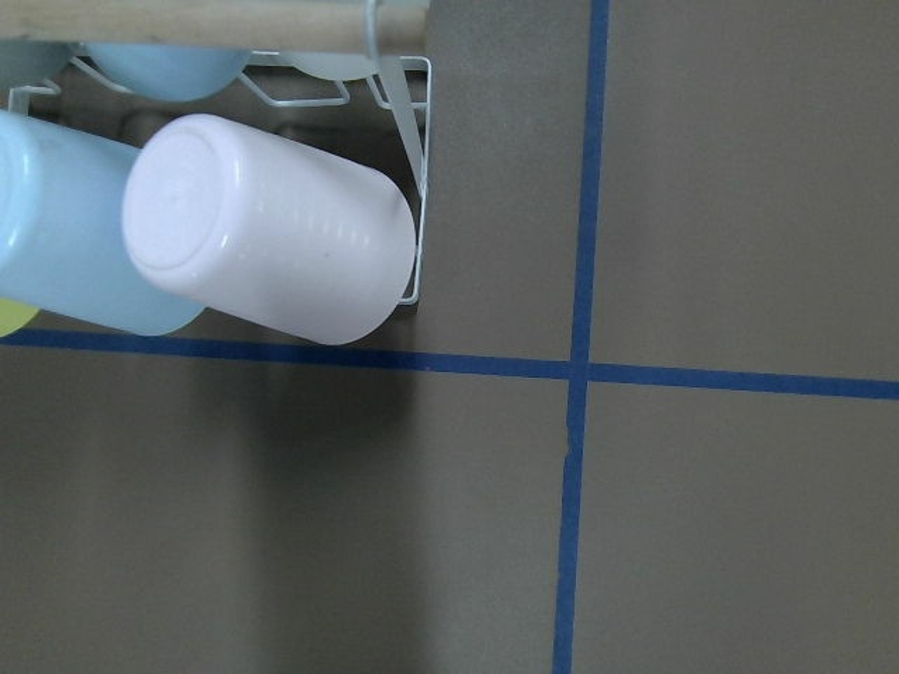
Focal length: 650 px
the cup at (250, 223) span across: 6 centimetres
length estimate for the cup at (250, 223): 10 centimetres
the cup at (250, 223) distance to camera: 20 centimetres
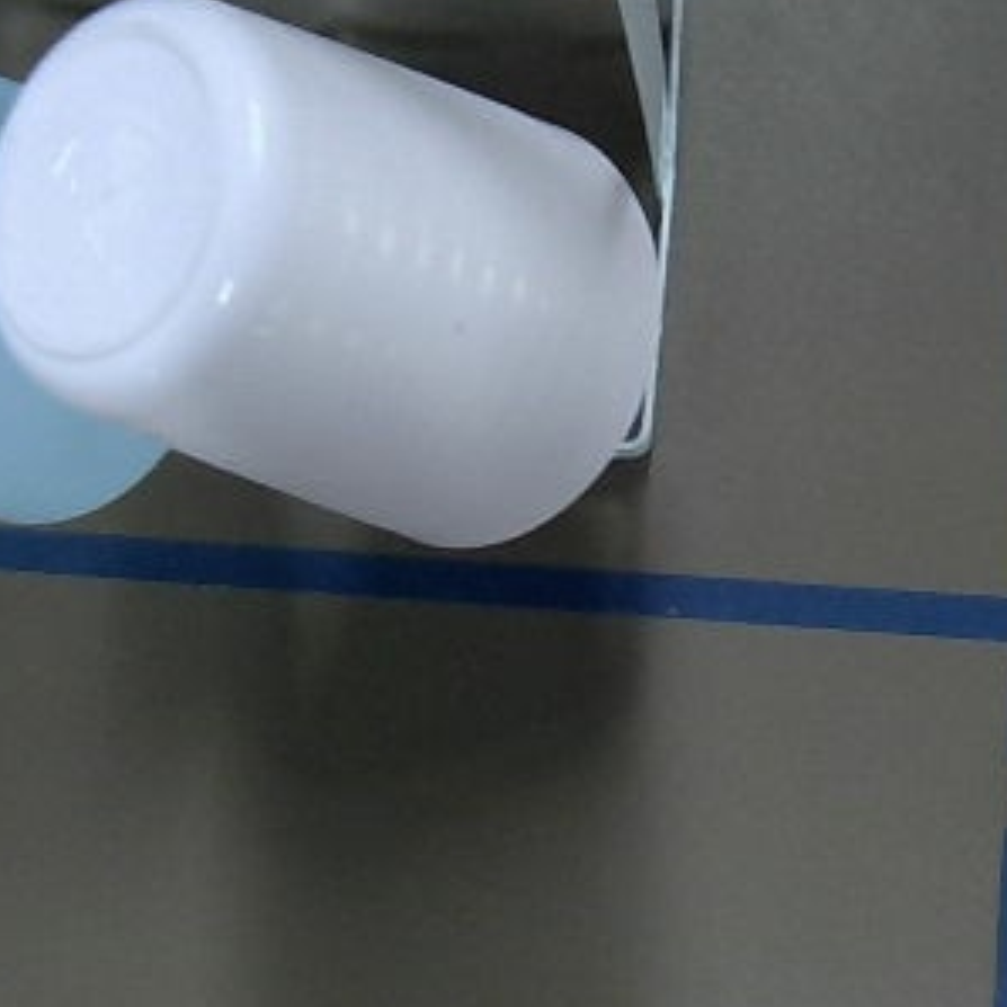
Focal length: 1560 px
the cup at (278, 251) distance to camera: 20 centimetres
